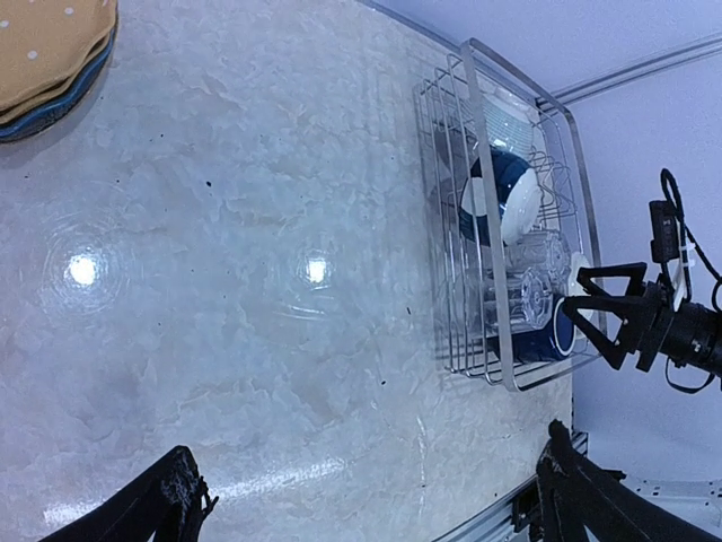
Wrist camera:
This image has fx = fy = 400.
By how much should the gripper move forward to bring its tips level with the rack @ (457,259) (inches)? Leave out the unit.
15.3
Fingertips to the blue plate @ (41,117), what's the distance (inches)? Leave out the unit.
11.3
Give me the side offset to the rack, measured from the fingertips. (Unit: inches) Leave out the unit. Count right as positive.
4.7
